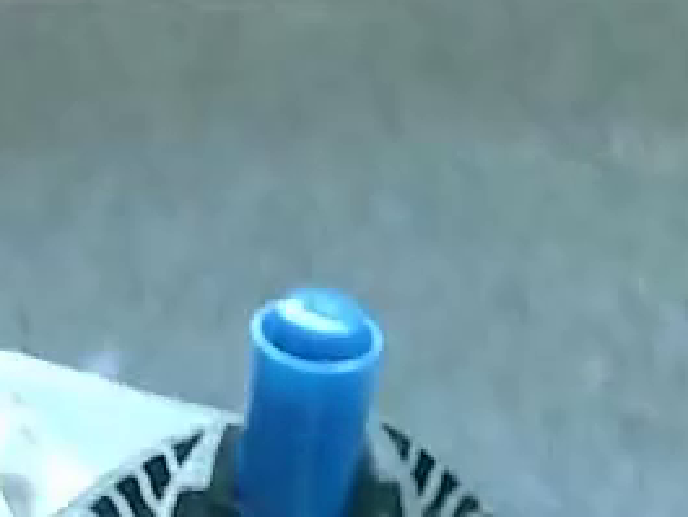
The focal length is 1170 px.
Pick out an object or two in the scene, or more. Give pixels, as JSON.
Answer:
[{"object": "blue pen", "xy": [310, 359]}]

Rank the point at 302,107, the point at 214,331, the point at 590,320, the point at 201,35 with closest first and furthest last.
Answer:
the point at 590,320 < the point at 214,331 < the point at 302,107 < the point at 201,35

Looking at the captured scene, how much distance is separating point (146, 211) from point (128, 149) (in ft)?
0.151

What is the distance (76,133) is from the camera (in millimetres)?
535

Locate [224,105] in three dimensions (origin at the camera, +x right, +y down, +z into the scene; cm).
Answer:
(-5.2, -6.7, 51.2)

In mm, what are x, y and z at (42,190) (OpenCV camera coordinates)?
(-132, -30, 513)

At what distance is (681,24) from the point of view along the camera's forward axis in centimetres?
45.2

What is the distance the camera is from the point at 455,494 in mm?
115

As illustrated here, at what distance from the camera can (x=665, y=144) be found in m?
0.411

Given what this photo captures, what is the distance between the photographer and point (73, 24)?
1.984 feet

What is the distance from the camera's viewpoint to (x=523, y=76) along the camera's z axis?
18.14 inches

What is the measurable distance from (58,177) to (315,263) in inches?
5.94

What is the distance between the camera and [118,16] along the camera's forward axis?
1.947 ft

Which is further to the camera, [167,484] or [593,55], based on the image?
[593,55]

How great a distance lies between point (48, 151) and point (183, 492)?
43.8 cm

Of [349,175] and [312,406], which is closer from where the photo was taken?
[312,406]

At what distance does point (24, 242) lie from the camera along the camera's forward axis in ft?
1.613

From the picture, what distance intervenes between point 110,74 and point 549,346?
11.30 inches
